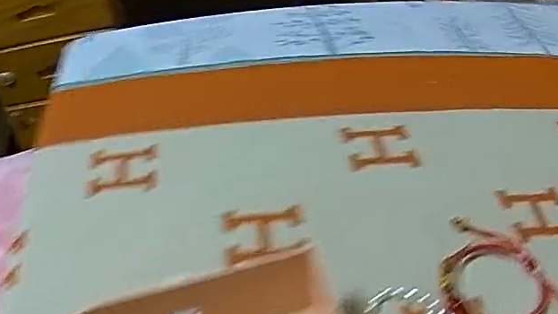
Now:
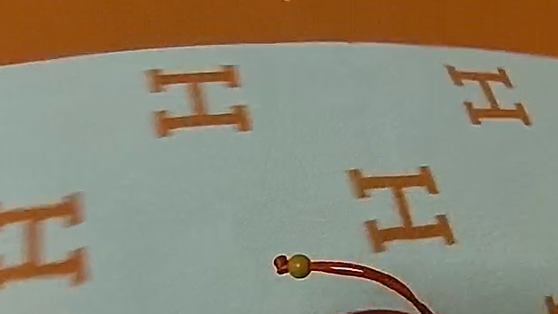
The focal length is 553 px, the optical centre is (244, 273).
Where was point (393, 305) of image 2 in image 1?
[540, 278]
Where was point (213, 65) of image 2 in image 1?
[388, 125]
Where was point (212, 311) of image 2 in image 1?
[407, 280]
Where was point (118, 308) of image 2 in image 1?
[336, 277]
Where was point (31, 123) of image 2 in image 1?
[254, 160]
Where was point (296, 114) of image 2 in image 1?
[452, 155]
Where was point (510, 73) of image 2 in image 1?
out of view
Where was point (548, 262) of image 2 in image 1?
out of view
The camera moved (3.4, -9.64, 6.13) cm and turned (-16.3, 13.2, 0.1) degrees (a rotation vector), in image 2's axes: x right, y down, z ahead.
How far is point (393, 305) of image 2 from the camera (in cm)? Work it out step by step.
Same point in image 1: (540, 278)
Lens distortion: too large to triangulate
Estimated depth ≈ 24.1 cm
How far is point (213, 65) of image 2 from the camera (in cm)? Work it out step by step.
Same point in image 1: (388, 125)
Lens distortion: too large to triangulate
Estimated depth ≈ 27.8 cm
